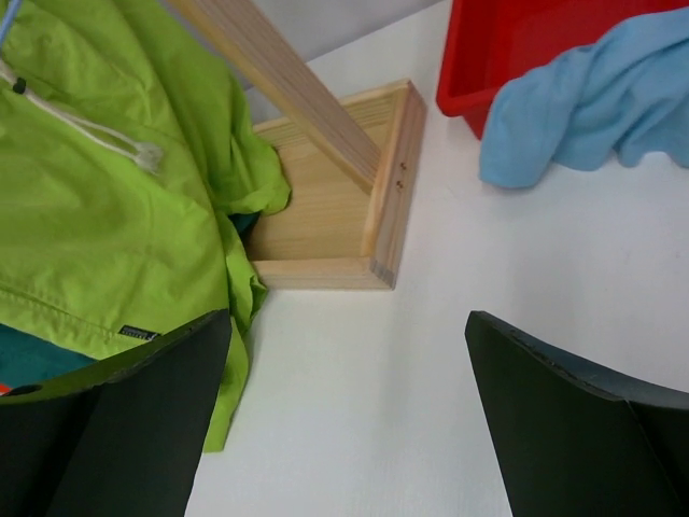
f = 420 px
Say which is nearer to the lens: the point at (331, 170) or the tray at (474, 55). tray at (474, 55)
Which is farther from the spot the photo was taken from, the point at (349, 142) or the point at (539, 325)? point at (349, 142)
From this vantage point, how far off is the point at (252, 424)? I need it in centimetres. 47.5
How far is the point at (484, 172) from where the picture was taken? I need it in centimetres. 38.5
